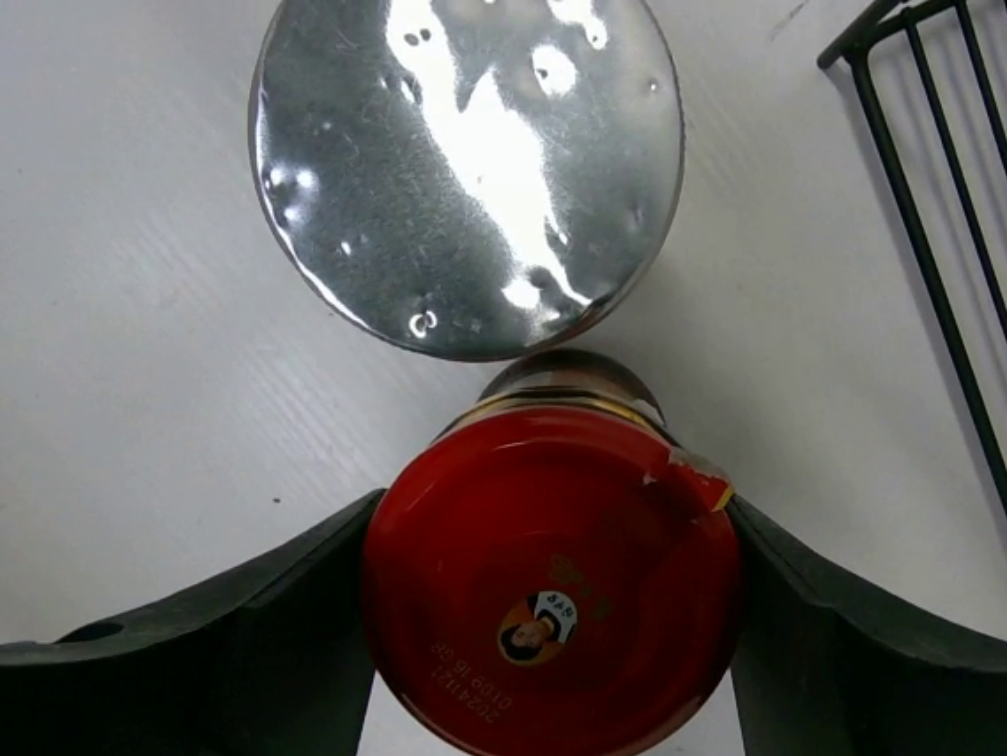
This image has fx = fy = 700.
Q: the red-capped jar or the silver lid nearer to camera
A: silver lid
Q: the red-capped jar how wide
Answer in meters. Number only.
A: 0.064
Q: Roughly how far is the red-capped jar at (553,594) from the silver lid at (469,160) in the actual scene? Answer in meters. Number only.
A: 0.067
